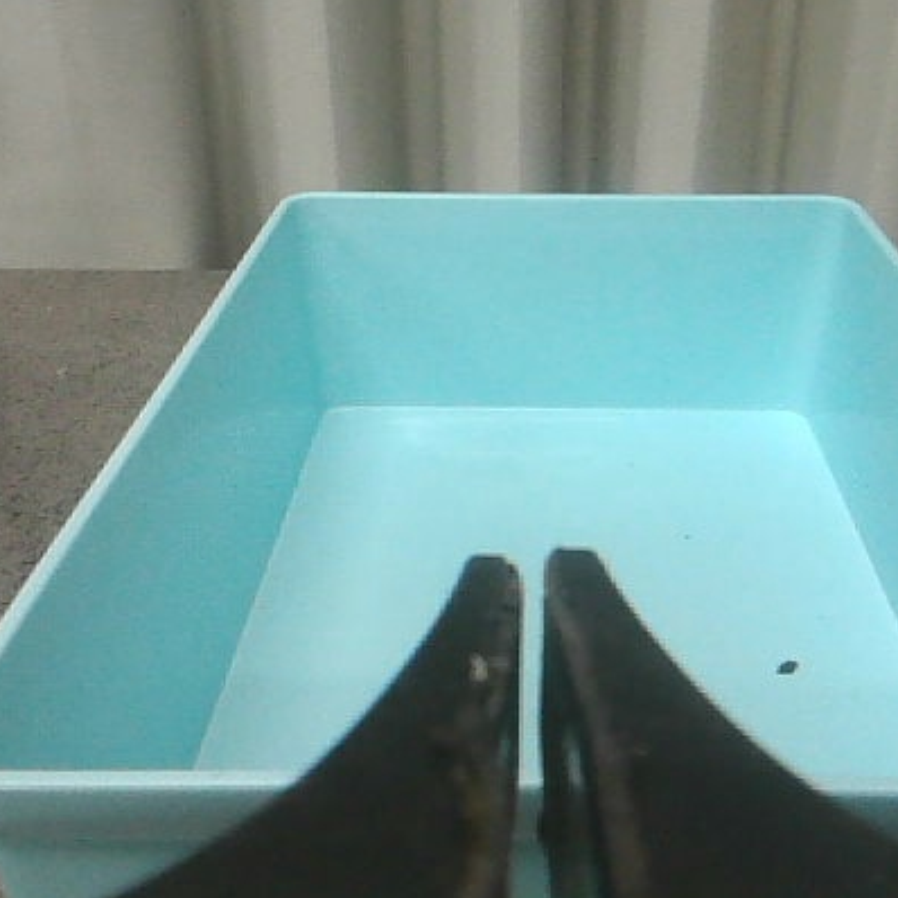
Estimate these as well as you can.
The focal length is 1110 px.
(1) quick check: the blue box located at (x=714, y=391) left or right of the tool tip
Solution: right
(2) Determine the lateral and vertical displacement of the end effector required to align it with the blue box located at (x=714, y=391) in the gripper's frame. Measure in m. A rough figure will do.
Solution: right 0.09, then down 0.11
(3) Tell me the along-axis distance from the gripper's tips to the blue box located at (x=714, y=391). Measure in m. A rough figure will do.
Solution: 0.36
